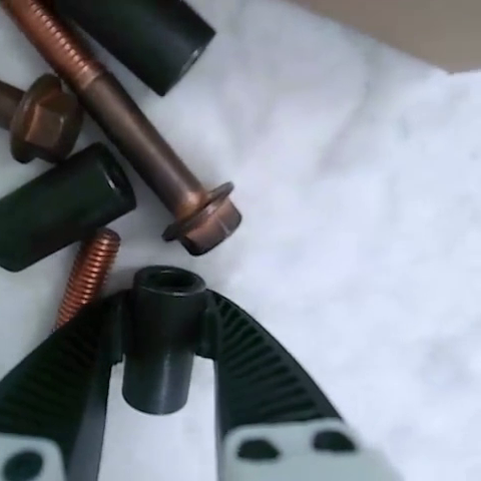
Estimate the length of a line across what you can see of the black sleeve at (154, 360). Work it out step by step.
True size ≈ 3.7 cm
Edge pixels: (143, 411), (175, 267)
Apparent size = √((175 − 143)² + (411 − 267)²) = 148 px
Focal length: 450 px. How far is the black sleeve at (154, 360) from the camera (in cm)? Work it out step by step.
Distance = focal length × true size / apparent size = 450 × 3.7 / 148 = 11.2 cm
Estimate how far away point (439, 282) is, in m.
0.118
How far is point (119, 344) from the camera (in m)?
0.111
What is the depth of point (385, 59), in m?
0.102
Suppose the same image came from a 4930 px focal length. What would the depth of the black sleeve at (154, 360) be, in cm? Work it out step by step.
Distance = focal length × true size / apparent size = 4930 × 3.7 / 148 = 123.2 cm
